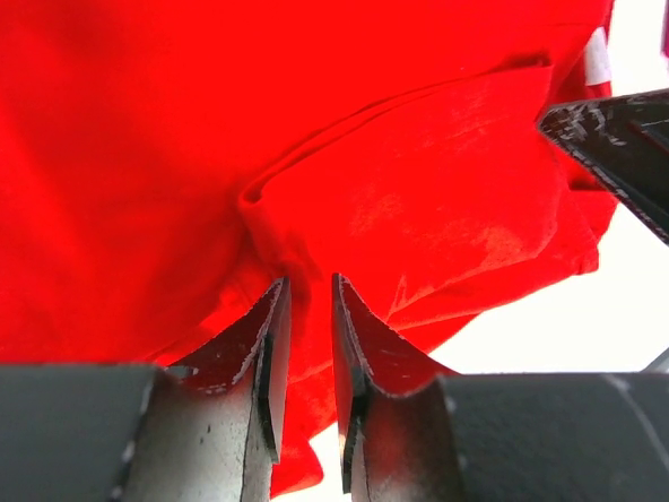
**Question:** Would the red cloth at 163,146 get closer to the centre if the camera's view shifted left?
**Answer:** yes

**Question:** To blur out the part of the red cloth at 163,146 for privacy, which half of the image should I blur, left or right?
**Answer:** left

